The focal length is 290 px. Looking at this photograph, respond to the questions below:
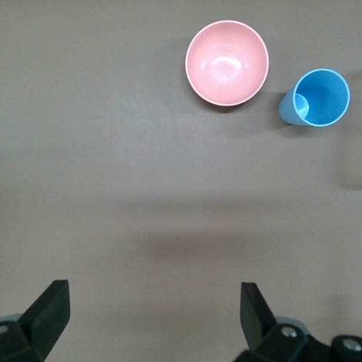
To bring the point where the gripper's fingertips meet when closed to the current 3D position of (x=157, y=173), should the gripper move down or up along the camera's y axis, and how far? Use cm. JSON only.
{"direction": "up", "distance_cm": 7.4}

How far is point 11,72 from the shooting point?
527mm

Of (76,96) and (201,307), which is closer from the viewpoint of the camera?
(76,96)

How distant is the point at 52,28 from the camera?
52.0cm

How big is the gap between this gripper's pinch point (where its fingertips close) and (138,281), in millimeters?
427

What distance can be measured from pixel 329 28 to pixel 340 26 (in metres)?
0.020

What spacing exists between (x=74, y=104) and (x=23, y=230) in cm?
26.0

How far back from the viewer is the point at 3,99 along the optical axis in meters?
0.531

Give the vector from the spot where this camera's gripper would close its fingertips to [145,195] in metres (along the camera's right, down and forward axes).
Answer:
(-0.054, -0.033, 0.384)

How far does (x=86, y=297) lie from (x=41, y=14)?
0.534 meters

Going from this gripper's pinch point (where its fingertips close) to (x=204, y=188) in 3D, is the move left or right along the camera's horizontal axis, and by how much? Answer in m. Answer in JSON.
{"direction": "right", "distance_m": 0.056}

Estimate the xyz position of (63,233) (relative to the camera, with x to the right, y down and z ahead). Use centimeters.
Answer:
(-22.6, 10.0, 55.4)

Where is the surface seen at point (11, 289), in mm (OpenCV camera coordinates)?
(-334, 215, 564)

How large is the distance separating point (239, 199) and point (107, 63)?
1.142 feet

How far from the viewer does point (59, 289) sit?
13.7cm

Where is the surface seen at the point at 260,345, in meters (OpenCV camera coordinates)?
(0.026, 0.055, 0.097)

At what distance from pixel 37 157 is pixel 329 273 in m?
0.598

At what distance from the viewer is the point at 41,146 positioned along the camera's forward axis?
1.768 ft

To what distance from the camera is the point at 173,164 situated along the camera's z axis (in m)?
0.542

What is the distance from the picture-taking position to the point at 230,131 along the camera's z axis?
0.537 metres

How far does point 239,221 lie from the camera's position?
1.812 ft

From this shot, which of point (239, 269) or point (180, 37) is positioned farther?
point (239, 269)

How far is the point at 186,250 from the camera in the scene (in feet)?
1.827

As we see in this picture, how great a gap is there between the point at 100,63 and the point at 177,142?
19.9cm
